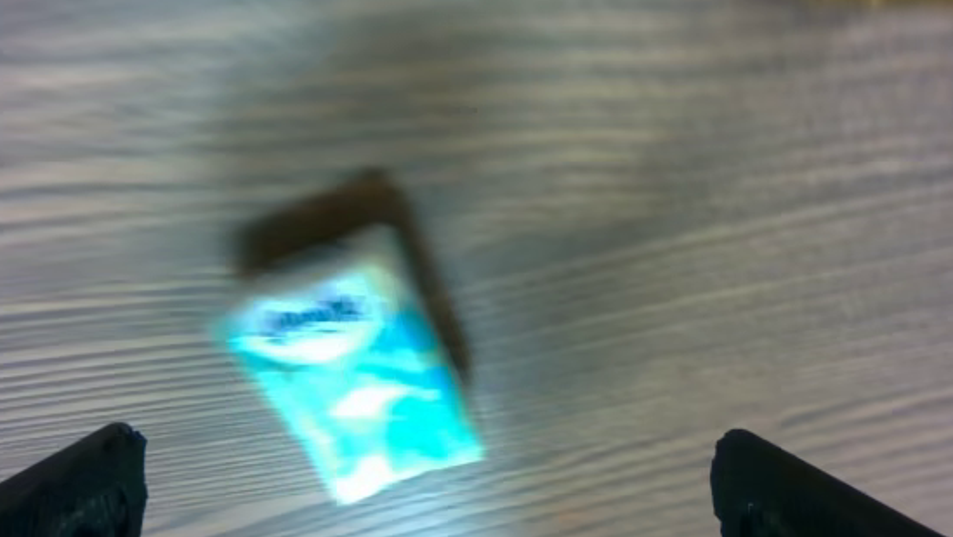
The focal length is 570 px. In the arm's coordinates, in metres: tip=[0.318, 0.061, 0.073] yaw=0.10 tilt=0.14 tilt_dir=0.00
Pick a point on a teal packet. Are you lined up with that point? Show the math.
Teal packet: at (330, 336)
Spot straight below the gripper: (412, 282)
Error right in the picture ≈ -0.022 m
Error up in the picture ≈ -0.013 m
Picture right, in the arm's axes = (cos(yaw), sin(yaw)) = (cos(0.10), sin(0.10)) = (0.995, 0.100)
Picture up, in the arm's axes = (-sin(yaw), cos(yaw)) = (-0.100, 0.995)
Move = error right * picture right + error up * picture up = -0.022 * (0.995, 0.100) + (-0.013) * (-0.100, 0.995) = (-0.021, -0.015) m
Goal = tip + move = (0.318, 0.061) + (-0.021, -0.015) = (0.297, 0.046) m
Length of the move = sqrt((-0.021)^2 + (-0.015)^2) = 0.026 m
Lined up (within 0.02 m)? 0.026 >= 0.02, so no
